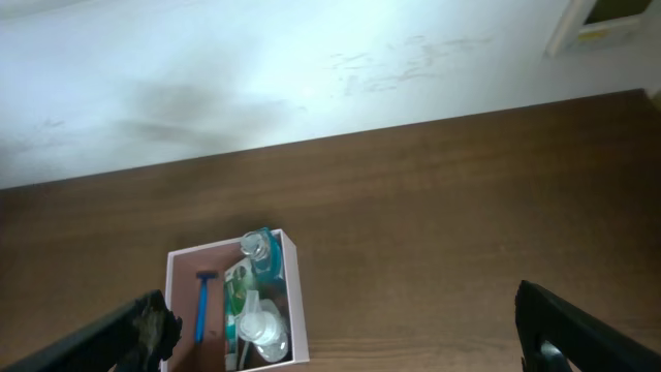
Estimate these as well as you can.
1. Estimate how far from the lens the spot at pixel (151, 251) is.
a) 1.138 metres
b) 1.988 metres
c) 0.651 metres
c
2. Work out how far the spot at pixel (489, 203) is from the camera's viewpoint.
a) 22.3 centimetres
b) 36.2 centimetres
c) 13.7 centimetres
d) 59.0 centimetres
d
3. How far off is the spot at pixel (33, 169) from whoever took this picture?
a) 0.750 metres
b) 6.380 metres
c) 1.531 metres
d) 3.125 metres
a
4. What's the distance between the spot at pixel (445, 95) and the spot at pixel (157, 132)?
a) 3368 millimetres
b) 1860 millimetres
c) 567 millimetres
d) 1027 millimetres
c
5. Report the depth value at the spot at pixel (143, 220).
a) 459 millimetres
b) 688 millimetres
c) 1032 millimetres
b
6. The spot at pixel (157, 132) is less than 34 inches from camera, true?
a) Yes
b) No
a
